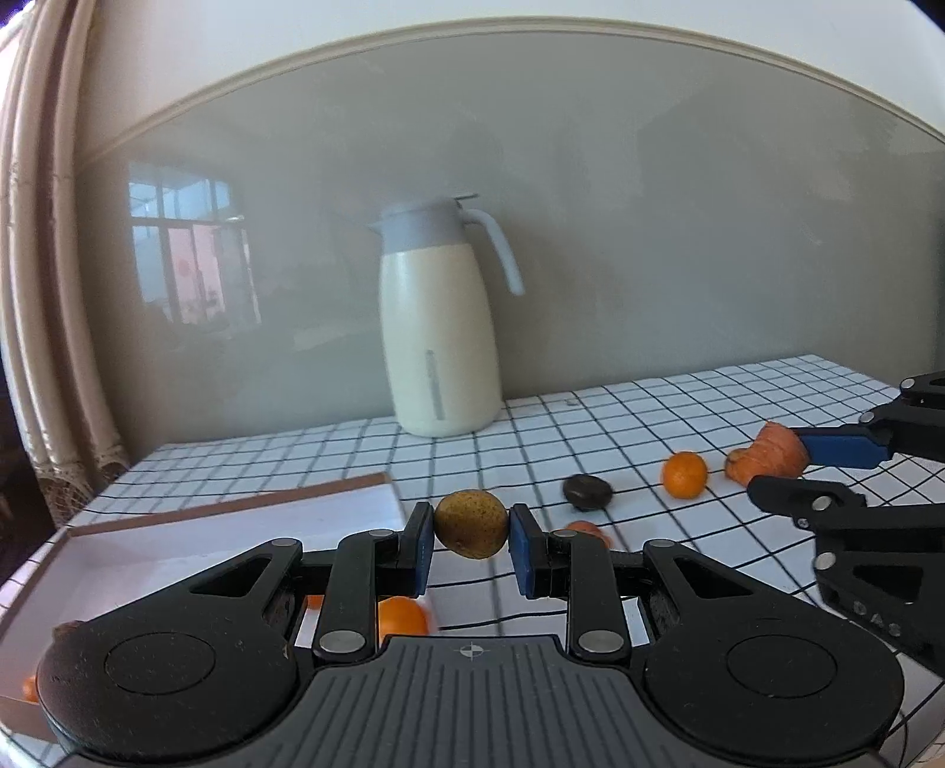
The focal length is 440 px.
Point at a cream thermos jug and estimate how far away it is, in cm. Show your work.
Location: (441, 358)
Edge pixels: (442, 198), (464, 432)
Size in pixels = √((464 - 442)² + (432 - 198)²) = 235 px
True size ≈ 26.5 cm
Distance = focal length · true size / size in pixels = 440 · 26.5 / 235 = 49.6 cm
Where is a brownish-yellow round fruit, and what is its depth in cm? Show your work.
Location: (471, 521)
Edge pixels: (471, 490), (471, 558)
Size in pixels = 558 - 490 = 68 px
True size ≈ 2.3 cm
Distance = focal length · true size / size in pixels = 440 · 2.3 / 68 = 14.9 cm
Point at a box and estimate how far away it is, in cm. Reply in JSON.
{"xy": [159, 553], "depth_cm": 30.0}
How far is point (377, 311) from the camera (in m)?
0.581
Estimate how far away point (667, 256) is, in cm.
57.1
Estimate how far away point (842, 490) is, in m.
0.115
